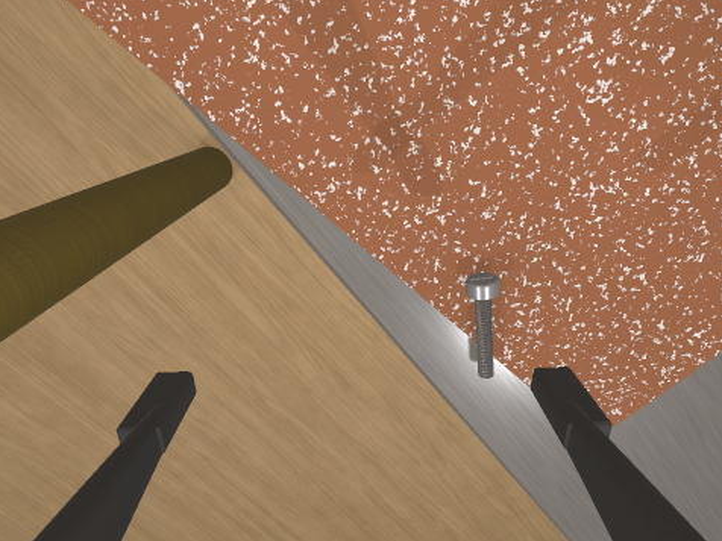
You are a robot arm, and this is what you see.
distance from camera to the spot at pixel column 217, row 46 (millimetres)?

about 131 millimetres

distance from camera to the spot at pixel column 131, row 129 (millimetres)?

about 888 millimetres

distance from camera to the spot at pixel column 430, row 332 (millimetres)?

about 168 millimetres

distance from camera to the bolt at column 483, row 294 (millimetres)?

about 149 millimetres

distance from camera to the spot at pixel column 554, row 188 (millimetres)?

about 146 millimetres

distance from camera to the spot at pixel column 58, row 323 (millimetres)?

about 1063 millimetres

